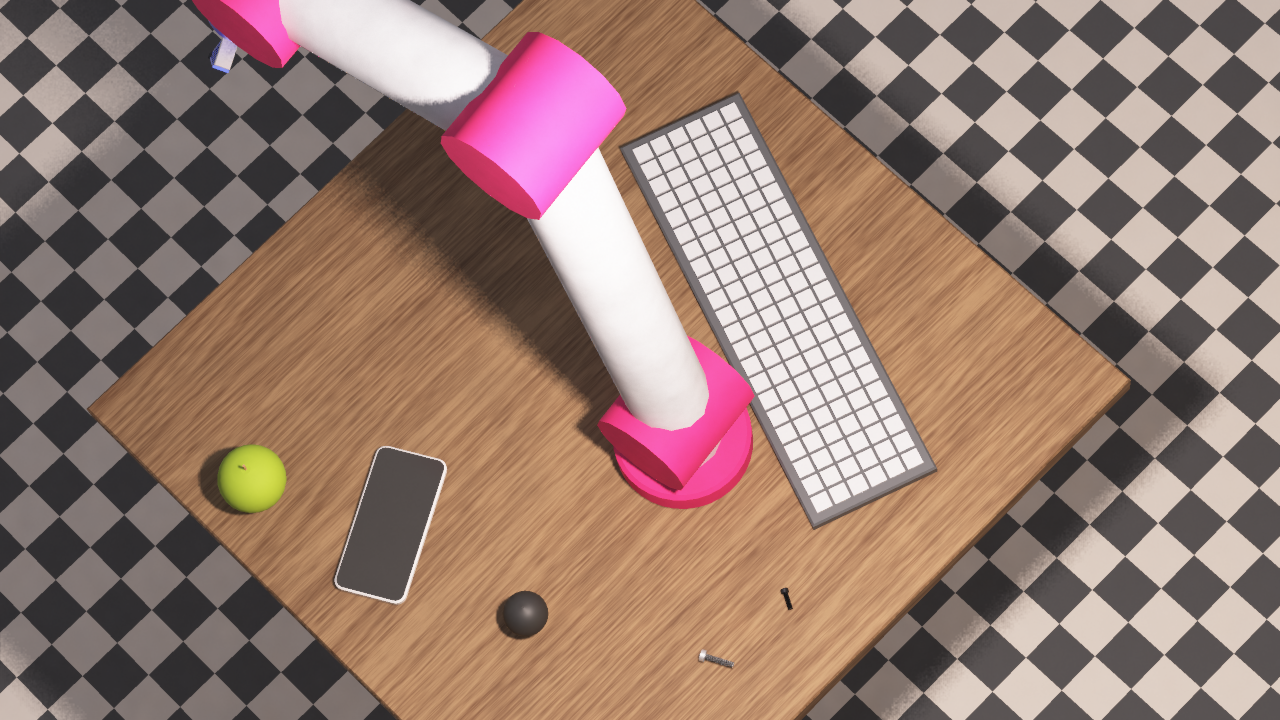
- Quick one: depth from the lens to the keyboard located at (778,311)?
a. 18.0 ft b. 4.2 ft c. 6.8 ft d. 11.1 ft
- d
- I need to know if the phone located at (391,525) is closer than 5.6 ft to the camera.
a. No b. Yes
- a
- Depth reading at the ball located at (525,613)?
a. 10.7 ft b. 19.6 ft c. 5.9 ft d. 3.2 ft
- a
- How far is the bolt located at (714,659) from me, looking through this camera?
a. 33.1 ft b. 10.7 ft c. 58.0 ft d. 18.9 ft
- b
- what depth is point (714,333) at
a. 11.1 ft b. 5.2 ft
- a
